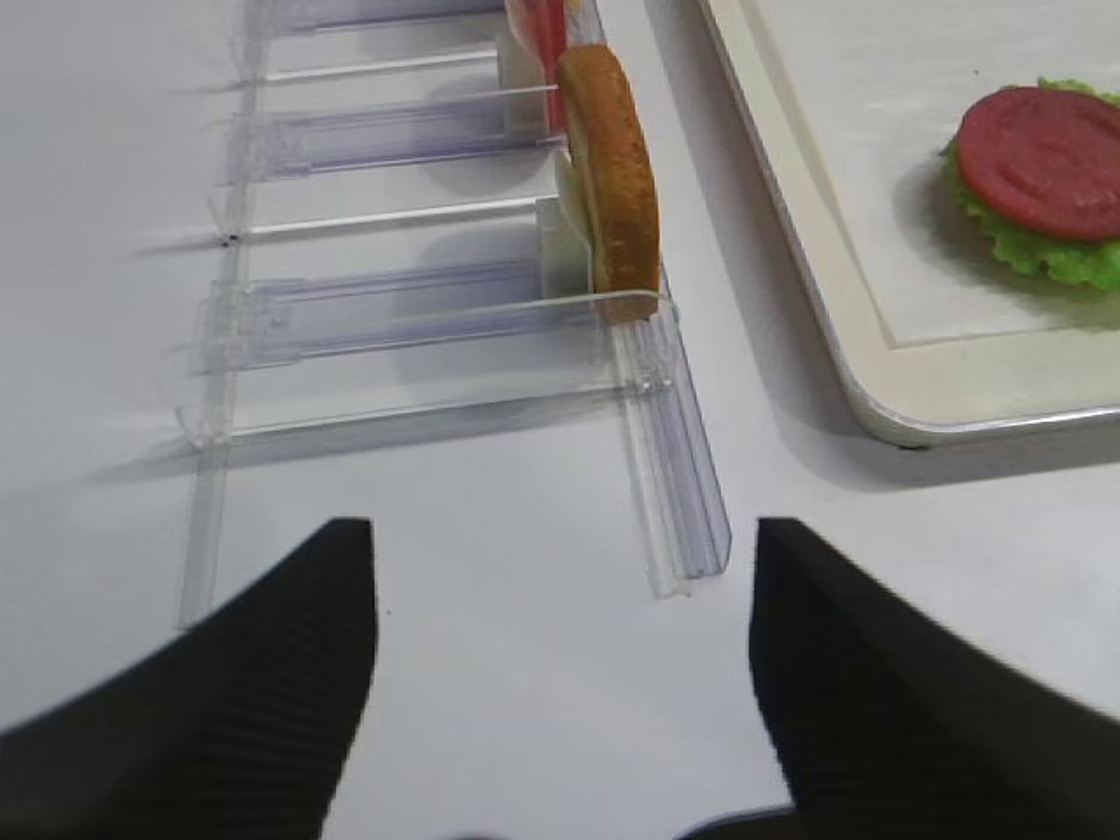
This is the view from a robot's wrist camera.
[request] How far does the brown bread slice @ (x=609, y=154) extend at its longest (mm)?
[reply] 83 mm.
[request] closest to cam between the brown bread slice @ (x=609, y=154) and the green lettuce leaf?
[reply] The brown bread slice.
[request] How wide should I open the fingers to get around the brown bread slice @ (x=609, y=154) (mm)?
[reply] 24 mm.
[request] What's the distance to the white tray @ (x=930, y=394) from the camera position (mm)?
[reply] 325 mm.
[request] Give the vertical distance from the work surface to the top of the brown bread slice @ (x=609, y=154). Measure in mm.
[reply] 99 mm.
